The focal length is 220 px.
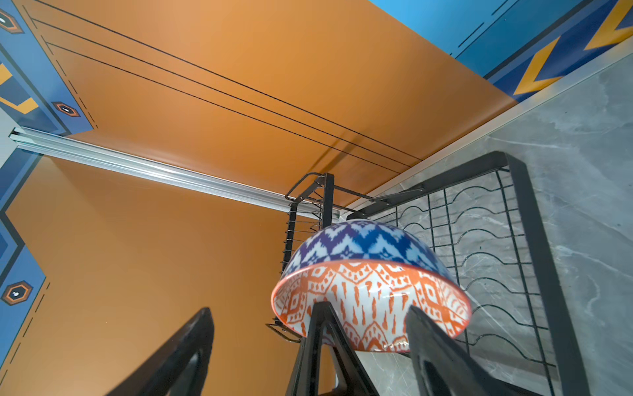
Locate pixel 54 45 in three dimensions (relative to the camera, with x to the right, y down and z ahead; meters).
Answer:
(-0.423, -0.229, 0.369)

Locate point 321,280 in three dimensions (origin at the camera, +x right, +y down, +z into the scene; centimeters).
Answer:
(1.1, 6.9, 18.6)

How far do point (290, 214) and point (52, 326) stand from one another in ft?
1.92

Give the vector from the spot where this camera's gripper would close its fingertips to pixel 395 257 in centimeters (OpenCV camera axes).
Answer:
(4.4, -2.0, 1.5)

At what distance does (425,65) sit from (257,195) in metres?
0.60

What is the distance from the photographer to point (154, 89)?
1.421 ft

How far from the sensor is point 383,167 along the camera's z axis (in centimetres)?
60.2

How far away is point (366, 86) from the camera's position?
1.277 feet

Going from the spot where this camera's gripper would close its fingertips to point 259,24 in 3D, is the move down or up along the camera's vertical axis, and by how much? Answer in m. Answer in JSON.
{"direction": "up", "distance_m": 0.274}

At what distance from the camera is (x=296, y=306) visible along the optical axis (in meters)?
0.17

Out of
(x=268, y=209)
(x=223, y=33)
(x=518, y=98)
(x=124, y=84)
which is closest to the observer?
(x=223, y=33)

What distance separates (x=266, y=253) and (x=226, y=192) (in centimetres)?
23.7

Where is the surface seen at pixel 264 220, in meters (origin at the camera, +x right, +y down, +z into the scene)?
(-0.156, 0.094, 0.786)

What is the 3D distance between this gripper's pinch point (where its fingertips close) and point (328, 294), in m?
0.10

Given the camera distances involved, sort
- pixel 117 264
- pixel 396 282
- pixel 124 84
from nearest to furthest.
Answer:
pixel 396 282
pixel 124 84
pixel 117 264

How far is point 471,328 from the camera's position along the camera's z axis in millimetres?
357

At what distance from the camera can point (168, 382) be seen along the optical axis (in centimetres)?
6.6

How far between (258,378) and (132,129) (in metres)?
0.70

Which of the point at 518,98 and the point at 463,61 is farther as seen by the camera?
the point at 518,98

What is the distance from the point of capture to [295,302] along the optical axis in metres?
0.17

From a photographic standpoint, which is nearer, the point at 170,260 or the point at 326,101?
the point at 326,101

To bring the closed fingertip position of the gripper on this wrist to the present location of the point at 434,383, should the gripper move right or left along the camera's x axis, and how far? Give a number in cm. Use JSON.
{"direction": "right", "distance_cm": 4.5}

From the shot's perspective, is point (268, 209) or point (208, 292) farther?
point (268, 209)

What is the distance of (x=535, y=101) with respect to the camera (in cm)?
35.7

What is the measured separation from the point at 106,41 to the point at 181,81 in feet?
0.36

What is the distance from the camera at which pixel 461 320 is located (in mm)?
139

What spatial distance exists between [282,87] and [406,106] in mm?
236
